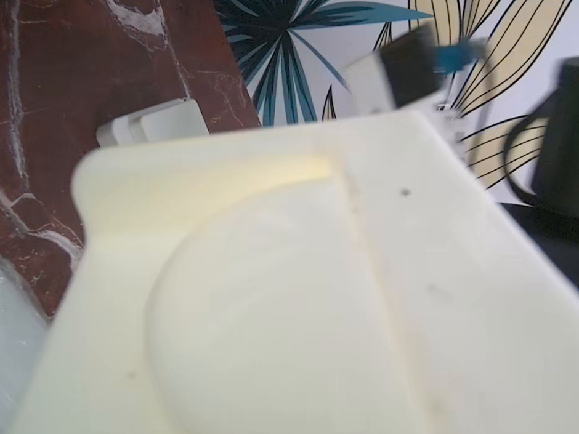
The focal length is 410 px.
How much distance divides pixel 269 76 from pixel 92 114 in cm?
29.8

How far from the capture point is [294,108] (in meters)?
0.572

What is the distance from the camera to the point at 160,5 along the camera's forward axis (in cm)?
40.5

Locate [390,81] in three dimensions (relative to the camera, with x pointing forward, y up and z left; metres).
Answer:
(0.229, 0.065, -0.052)

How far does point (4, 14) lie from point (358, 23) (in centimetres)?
35.7

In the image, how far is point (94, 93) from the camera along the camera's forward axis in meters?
0.318

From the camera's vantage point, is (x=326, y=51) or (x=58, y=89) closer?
(x=58, y=89)

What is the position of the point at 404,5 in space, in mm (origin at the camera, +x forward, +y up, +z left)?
(479, 209, -121)

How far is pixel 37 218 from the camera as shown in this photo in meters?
0.257

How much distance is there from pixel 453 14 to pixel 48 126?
1.332 feet

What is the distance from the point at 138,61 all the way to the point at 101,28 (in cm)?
3.7

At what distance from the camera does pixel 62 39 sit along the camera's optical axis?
0.304 metres

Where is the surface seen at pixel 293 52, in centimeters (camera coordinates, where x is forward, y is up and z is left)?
(54.2, 18.9, -0.3)

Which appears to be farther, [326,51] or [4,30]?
[326,51]

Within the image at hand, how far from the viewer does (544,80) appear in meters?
0.461

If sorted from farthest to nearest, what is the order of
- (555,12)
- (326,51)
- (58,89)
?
(326,51) → (555,12) → (58,89)

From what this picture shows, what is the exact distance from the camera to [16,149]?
0.839 ft

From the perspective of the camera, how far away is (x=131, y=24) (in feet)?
1.206

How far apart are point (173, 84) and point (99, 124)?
10.3 centimetres

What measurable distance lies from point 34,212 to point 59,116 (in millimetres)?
69

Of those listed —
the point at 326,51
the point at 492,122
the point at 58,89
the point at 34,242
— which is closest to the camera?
the point at 34,242

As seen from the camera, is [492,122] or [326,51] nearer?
[492,122]

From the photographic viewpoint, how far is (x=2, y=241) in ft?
0.775
